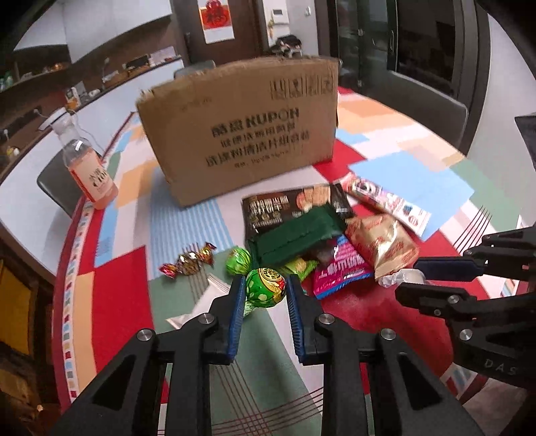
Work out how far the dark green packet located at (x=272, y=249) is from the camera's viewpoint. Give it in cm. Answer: 18.0
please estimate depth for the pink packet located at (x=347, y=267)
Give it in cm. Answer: 15.8
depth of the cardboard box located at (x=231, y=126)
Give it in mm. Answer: 199
